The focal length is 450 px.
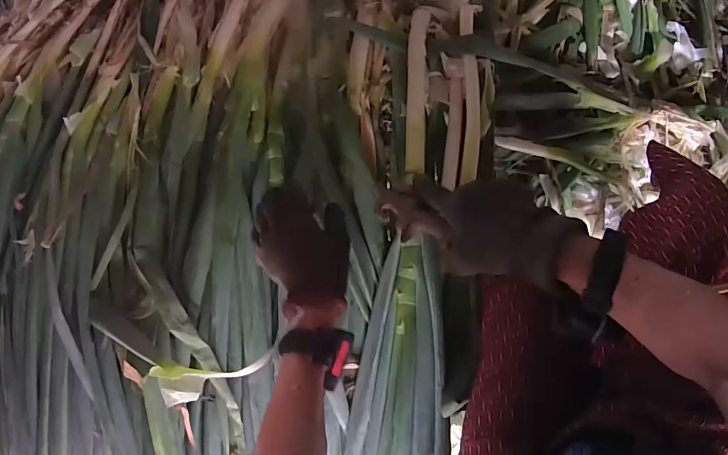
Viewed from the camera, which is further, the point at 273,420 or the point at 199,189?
the point at 199,189

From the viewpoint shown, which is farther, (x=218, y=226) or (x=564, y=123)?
(x=564, y=123)

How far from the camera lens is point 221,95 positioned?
578 mm

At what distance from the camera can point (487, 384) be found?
1.456 feet

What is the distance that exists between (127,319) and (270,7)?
48.5cm

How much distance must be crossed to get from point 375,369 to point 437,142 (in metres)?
0.30

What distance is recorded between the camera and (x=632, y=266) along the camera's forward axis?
300 mm

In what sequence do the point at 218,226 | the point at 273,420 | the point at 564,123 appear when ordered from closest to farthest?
the point at 273,420 < the point at 218,226 < the point at 564,123

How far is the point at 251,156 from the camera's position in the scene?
61.1 cm

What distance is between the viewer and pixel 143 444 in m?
0.47

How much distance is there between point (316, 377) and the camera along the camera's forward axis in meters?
0.40

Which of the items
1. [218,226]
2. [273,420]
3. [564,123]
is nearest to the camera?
[273,420]

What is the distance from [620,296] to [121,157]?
58.9cm

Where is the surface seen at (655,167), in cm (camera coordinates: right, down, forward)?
(34.5, -7.2, 43.8)

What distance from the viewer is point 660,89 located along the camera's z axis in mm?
741

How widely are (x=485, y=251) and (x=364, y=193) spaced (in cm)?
24.2

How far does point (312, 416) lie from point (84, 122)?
486 mm

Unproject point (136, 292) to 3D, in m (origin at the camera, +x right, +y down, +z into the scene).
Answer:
(-0.273, 0.078, 0.488)

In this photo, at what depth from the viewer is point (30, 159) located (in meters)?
0.50

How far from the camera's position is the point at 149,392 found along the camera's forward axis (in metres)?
0.44

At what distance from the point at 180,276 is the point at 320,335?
0.22m

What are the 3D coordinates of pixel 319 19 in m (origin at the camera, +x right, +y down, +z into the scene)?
(-0.061, -0.327, 0.649)
